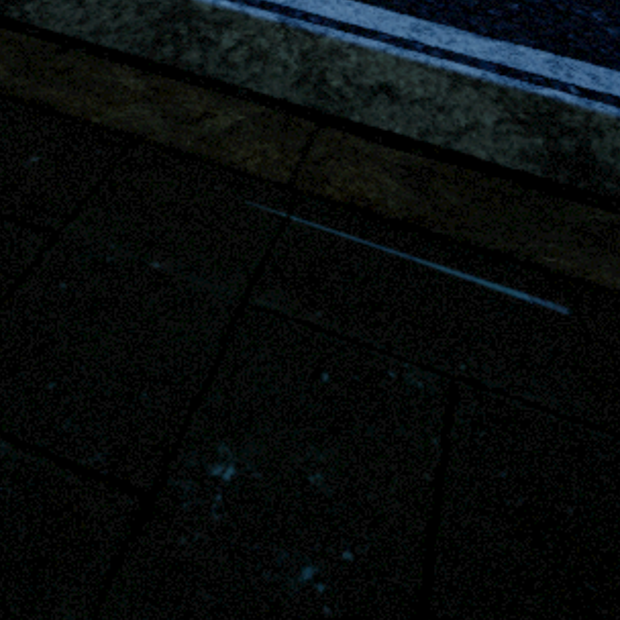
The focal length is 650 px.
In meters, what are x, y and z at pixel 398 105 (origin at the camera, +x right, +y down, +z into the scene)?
(0.26, -0.62, 1.88)

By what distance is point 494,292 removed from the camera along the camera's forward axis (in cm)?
144

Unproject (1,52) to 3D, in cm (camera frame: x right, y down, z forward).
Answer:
(-85, -72, 164)

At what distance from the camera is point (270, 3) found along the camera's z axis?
2124mm

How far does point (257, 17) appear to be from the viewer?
204 centimetres

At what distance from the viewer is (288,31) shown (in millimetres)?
2016

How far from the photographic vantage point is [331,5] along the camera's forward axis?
219cm

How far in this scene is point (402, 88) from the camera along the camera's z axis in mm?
1913

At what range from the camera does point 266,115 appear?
1665 mm

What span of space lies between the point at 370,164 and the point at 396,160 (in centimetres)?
8

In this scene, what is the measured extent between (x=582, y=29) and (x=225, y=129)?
1.57 metres

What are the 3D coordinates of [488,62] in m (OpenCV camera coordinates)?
(0.58, -0.83, 2.10)

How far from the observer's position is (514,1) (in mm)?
2463

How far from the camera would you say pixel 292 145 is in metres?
1.60
